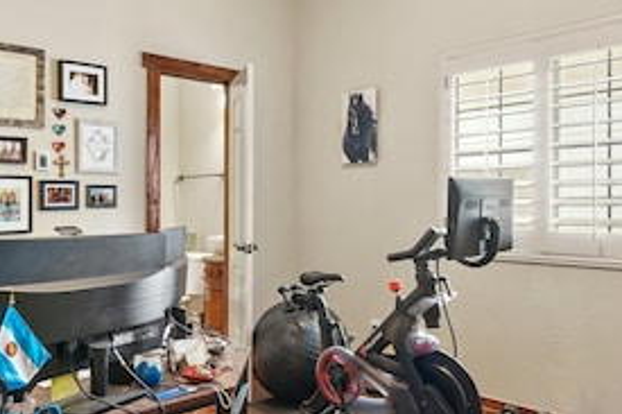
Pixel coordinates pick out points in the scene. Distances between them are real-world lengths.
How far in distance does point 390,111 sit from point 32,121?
2286mm

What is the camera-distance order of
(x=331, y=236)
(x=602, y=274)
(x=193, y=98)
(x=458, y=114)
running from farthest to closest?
(x=193, y=98)
(x=331, y=236)
(x=458, y=114)
(x=602, y=274)

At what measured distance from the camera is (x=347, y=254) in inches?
170

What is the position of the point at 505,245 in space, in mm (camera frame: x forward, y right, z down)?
(2688, 885, 177)

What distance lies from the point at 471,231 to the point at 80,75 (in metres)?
2.39

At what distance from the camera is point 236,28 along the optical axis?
4268 millimetres

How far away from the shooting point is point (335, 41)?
4413 mm

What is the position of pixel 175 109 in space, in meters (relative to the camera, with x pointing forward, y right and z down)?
(5.66, -1.36, -0.96)

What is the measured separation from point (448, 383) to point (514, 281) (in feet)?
3.55

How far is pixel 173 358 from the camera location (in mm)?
1606

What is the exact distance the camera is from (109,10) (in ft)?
11.6

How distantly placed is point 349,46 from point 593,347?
8.49 feet

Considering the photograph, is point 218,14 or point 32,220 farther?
point 218,14

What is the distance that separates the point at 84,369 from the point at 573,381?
267 centimetres

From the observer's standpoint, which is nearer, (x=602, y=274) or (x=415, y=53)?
(x=602, y=274)

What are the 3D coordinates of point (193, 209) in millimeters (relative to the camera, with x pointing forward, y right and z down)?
(5614, -1168, 23)

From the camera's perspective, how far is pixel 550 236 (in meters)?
3.23

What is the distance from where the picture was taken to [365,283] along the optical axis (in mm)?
4204

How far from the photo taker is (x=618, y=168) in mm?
3020

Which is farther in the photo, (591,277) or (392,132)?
(392,132)

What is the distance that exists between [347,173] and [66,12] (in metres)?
2.15

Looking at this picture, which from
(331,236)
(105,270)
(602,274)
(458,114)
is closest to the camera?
(105,270)

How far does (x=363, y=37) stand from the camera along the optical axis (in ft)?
13.9
